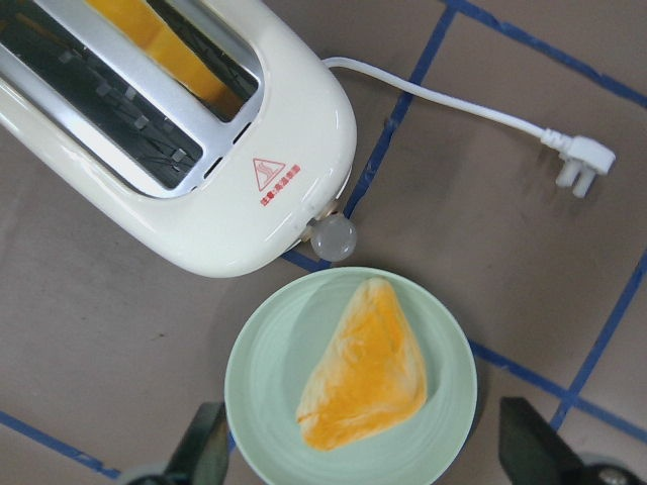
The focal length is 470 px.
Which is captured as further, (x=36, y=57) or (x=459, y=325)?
(x=459, y=325)

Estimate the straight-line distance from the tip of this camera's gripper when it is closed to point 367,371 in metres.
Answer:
0.178

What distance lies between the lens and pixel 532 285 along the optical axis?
37.3cm

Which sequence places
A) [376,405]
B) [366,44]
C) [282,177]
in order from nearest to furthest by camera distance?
1. [282,177]
2. [376,405]
3. [366,44]

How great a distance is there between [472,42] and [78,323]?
38.1 cm

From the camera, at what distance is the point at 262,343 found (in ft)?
1.212

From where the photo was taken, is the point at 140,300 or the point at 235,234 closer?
the point at 235,234

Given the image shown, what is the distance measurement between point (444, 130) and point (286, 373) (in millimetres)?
228

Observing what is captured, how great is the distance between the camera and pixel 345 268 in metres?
0.353

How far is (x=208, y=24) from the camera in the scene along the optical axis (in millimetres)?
209

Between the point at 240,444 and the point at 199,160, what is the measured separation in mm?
253

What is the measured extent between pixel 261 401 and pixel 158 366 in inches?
3.47

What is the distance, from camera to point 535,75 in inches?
14.18

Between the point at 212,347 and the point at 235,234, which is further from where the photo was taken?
the point at 212,347

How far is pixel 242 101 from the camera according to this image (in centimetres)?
21.8

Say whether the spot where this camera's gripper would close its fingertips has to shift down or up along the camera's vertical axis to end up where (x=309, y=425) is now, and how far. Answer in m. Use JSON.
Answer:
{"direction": "down", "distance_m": 0.073}

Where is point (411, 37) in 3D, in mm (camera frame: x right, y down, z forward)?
(63, -155, 358)

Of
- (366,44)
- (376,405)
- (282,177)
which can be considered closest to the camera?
(282,177)

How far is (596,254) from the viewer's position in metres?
0.370

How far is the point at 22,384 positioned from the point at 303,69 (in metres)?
0.352

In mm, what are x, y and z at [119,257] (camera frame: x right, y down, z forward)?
(-166, 14, 371)

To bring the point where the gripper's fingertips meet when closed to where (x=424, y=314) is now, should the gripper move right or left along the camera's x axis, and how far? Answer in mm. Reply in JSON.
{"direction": "right", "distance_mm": 62}

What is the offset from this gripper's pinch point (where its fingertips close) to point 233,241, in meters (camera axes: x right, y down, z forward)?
(-0.054, -0.059, 0.052)

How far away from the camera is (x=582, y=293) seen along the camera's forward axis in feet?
1.223

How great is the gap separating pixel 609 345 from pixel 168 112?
37.0 cm

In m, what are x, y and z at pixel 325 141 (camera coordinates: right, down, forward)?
(-0.002, -0.044, 0.208)

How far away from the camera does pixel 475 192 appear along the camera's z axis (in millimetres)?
367
